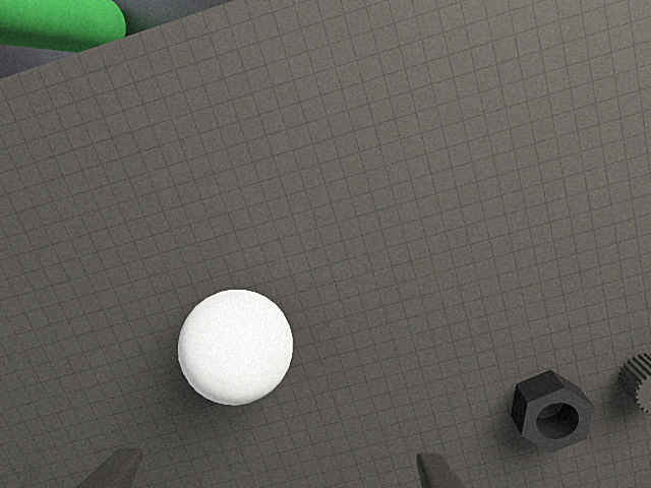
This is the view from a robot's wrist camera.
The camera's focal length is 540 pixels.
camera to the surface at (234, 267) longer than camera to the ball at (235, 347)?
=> yes
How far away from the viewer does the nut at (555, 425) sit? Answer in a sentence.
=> I'd estimate 32.5 centimeters.
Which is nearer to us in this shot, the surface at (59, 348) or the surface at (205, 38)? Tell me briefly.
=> Looks like the surface at (205, 38).
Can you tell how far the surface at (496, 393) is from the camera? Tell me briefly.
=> Somewhere near 32.9 centimeters.
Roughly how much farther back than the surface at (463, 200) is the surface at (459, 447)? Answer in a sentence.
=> The gap is 4.7 centimeters.
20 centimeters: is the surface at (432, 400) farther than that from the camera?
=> yes
